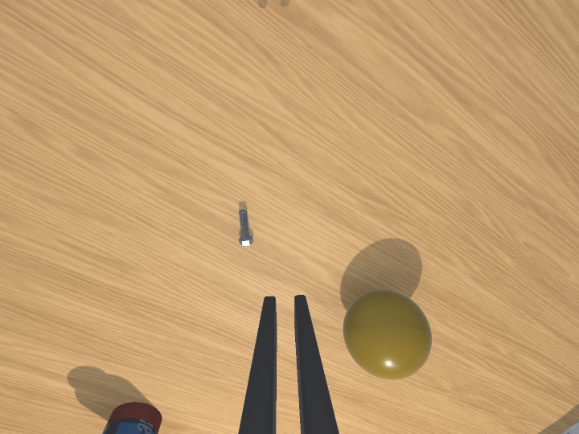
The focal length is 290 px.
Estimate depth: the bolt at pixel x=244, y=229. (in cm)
21.4 cm
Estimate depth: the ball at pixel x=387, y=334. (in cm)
20.1 cm
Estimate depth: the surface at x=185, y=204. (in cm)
21.0 cm
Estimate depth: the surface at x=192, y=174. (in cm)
20.2 cm
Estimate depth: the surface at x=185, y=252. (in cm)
22.5 cm
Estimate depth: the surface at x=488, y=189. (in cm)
22.7 cm
